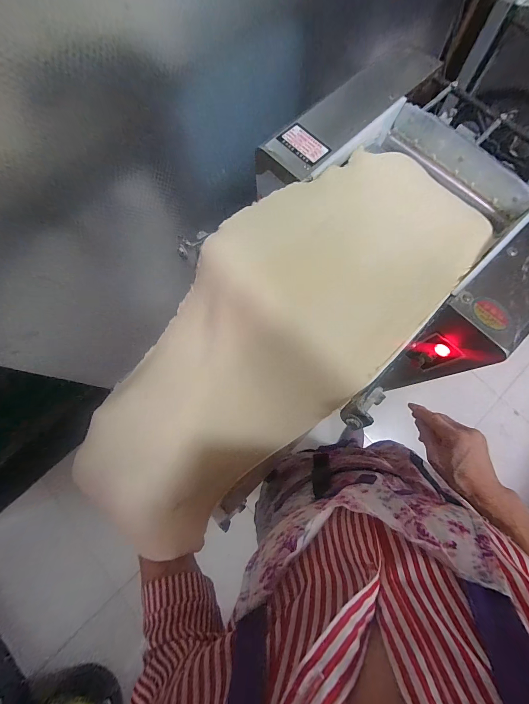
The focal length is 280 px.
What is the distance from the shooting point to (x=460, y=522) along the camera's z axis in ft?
0.770

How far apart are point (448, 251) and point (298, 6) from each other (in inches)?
32.87

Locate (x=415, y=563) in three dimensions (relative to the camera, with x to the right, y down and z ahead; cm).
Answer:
(10.9, 15.3, 20.7)

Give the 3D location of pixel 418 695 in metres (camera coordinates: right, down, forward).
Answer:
(0.077, 0.172, 0.144)

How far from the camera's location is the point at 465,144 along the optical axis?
575 millimetres

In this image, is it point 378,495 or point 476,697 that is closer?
point 476,697

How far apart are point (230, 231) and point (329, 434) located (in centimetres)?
114.5

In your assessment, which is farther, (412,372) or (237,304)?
(412,372)

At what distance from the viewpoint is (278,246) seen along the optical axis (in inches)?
19.03

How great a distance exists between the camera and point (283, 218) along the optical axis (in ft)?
1.606

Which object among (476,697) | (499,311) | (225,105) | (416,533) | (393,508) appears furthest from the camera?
(225,105)

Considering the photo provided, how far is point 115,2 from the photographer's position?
54.8cm

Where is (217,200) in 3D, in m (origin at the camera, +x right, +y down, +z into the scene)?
(-0.146, -0.465, 0.868)

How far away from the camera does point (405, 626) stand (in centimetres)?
17.5

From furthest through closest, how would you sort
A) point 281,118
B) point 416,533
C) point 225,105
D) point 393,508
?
point 281,118
point 225,105
point 393,508
point 416,533

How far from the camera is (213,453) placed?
0.477 metres

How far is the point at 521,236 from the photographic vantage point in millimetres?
497

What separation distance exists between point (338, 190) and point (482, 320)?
33.7 centimetres

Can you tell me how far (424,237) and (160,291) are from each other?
0.770 meters

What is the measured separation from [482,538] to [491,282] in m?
0.431

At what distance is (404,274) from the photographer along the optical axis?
0.471m

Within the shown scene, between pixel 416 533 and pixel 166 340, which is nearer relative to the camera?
pixel 416 533

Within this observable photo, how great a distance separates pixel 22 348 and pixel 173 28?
841mm
